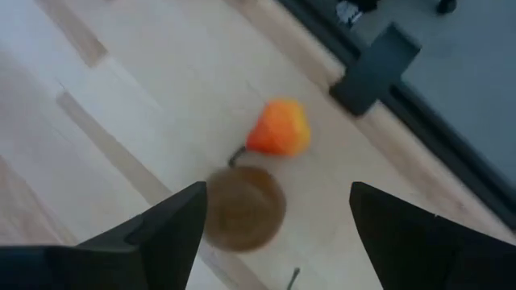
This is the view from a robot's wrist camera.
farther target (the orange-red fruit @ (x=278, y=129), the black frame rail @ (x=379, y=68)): The black frame rail
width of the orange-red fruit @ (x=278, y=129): 2.9 cm
